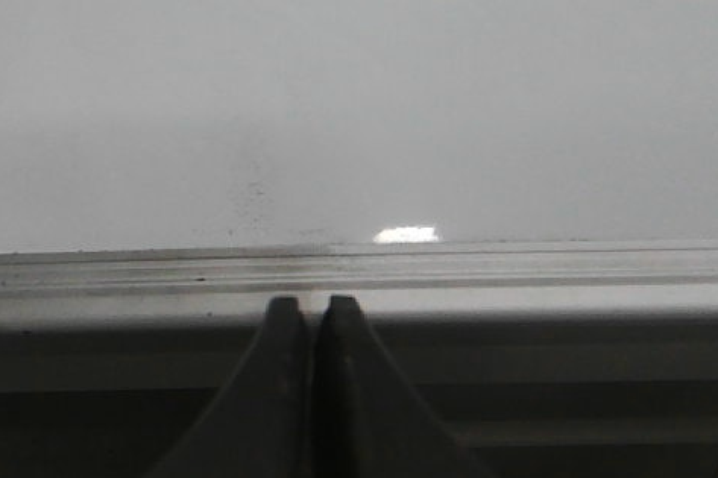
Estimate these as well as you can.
Of the whiteboard at <283, 32> and the edge strip at <311, 267>, the fingertips are closer to the edge strip.
